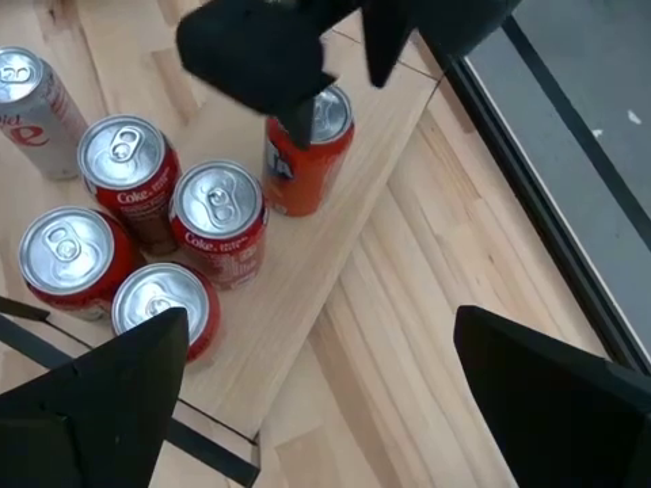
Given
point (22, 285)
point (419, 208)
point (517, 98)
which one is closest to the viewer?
point (22, 285)

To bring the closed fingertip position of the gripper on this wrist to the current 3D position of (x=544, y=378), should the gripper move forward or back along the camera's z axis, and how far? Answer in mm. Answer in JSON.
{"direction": "back", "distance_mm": 30}

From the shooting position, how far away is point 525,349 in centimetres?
8.4

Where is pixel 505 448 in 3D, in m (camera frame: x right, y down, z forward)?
(0.036, 0.041, 0.092)

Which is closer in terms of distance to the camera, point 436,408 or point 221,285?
point 221,285

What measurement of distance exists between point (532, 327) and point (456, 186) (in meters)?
0.165

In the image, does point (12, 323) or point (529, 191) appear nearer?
point (12, 323)

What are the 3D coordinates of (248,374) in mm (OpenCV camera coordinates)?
(-64, 108, 360)

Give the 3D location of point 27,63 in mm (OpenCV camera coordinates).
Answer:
(-232, -141, 323)

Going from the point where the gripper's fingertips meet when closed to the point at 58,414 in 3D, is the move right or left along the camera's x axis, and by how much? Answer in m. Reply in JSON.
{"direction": "left", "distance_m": 0.036}

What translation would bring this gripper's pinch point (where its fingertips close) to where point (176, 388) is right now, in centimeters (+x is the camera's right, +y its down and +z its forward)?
(-3.4, 1.3, -1.3)

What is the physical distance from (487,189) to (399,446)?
0.942 ft

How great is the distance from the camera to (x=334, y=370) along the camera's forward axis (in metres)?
0.415

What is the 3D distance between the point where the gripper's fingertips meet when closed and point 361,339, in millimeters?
329

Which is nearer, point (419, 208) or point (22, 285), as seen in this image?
point (22, 285)

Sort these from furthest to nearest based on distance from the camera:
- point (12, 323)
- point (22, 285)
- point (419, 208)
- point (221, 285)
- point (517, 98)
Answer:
point (517, 98), point (419, 208), point (22, 285), point (221, 285), point (12, 323)

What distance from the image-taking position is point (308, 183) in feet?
1.106

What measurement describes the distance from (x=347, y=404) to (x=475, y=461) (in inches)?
4.95

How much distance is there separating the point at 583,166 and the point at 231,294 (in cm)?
158.3

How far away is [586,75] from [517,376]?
200.4 centimetres

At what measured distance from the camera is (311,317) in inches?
15.09

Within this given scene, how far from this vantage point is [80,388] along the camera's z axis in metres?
0.062

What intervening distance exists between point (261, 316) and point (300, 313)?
0.112ft

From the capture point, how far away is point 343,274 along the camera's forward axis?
0.447 meters

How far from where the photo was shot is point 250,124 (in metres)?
0.435

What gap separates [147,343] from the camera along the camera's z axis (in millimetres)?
81

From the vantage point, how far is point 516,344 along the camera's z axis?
8.7 centimetres
